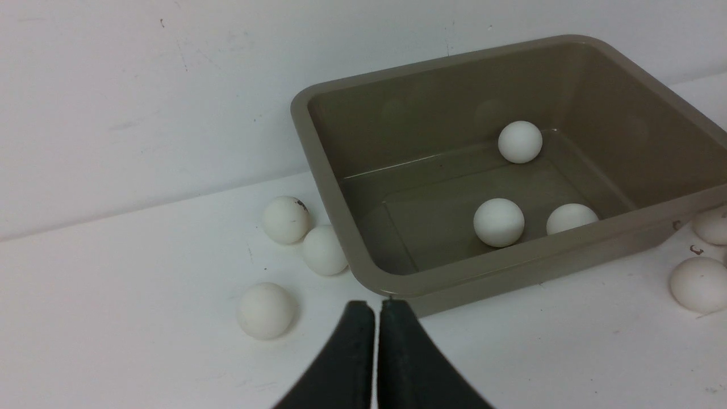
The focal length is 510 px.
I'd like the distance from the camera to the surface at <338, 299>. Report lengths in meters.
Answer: Roughly 0.401 m
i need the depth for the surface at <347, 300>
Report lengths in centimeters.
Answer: Roughly 40.1 cm
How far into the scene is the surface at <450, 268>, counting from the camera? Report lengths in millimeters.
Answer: Roughly 322 mm
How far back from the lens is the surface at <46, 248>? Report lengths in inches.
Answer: Roughly 17.1 in
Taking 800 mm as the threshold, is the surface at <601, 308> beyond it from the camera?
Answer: No
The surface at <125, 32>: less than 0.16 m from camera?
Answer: No
